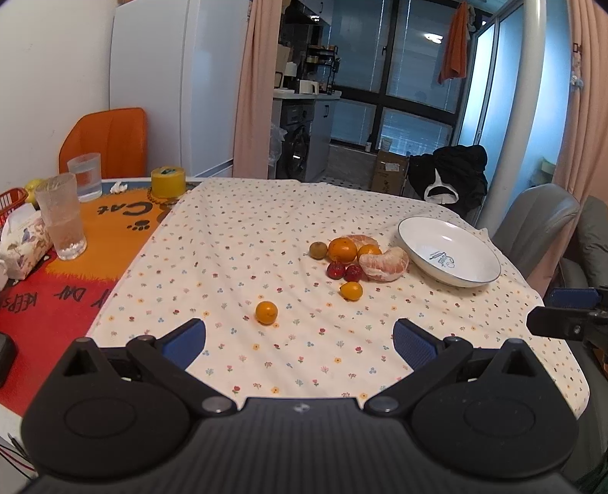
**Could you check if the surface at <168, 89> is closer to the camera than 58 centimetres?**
no

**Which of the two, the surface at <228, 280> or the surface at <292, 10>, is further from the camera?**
the surface at <292, 10>

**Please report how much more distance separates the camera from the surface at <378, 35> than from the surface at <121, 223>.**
178.9 centimetres

